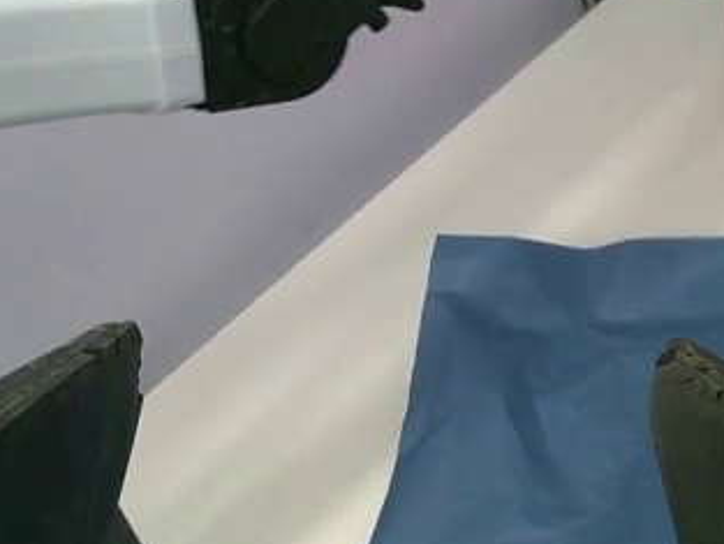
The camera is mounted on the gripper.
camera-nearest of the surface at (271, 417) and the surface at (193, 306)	surface at (271, 417)
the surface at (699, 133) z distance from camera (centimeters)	70.7
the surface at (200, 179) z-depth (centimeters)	82.7
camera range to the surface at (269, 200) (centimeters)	87.2
